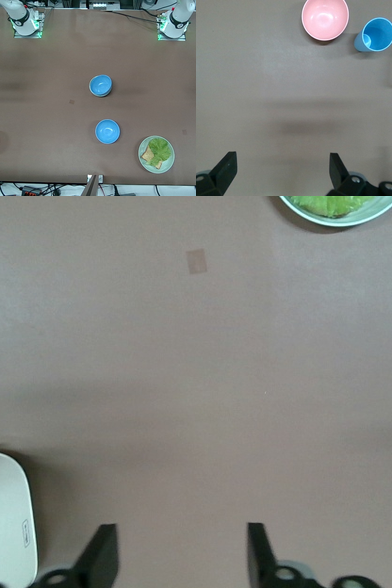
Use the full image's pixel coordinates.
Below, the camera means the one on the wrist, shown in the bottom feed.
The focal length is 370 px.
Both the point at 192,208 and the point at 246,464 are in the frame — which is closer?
the point at 192,208

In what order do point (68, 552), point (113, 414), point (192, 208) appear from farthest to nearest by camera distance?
point (68, 552) > point (113, 414) > point (192, 208)

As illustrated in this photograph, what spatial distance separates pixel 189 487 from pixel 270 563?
1.438 feet

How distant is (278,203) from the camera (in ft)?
1.555

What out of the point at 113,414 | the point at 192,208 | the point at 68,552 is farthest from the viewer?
the point at 68,552

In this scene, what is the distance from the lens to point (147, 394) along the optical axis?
52.4 centimetres

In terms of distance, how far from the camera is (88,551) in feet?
0.433

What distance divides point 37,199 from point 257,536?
51.6 cm

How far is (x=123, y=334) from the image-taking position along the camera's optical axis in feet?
1.675

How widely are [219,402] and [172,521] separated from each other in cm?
20.2

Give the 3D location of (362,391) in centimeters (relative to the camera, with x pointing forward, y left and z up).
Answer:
(51.3, -23.7, 0.1)

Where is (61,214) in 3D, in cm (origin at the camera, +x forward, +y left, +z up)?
(48.7, 17.6, 23.3)

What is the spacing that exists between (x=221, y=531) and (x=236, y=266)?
39.0cm

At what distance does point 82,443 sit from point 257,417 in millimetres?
260

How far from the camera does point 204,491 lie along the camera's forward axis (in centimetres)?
54.8

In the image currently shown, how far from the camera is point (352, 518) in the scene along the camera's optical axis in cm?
54.8

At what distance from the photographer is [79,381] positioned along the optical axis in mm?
524

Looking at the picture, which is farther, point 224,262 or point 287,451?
point 287,451

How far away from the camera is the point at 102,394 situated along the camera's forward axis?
526 millimetres

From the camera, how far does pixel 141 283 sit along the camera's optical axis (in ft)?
1.634

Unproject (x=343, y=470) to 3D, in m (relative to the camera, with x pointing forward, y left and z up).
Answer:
(0.534, -0.220, -0.116)

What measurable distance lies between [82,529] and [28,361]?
0.886ft

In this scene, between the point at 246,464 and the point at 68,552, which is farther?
the point at 68,552
